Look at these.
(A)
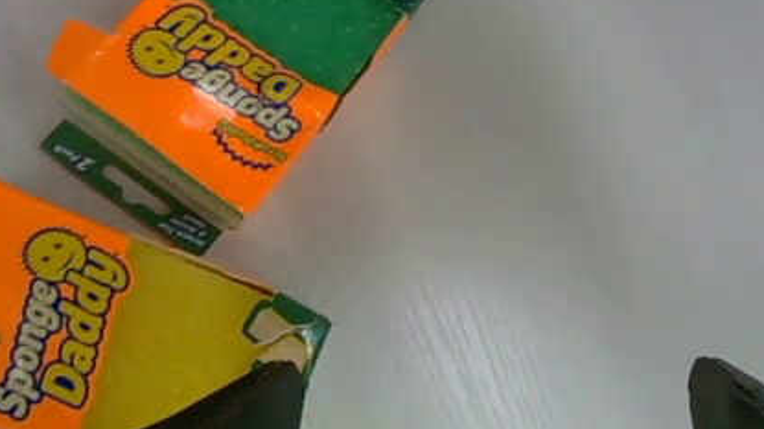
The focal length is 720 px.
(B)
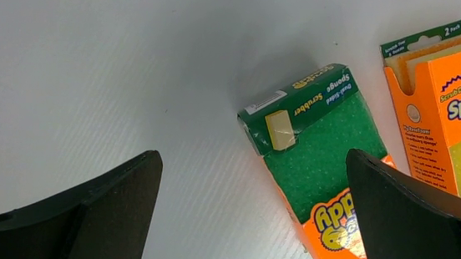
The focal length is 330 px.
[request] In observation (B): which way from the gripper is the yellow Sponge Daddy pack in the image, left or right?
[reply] right
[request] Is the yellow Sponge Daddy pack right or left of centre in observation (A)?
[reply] left
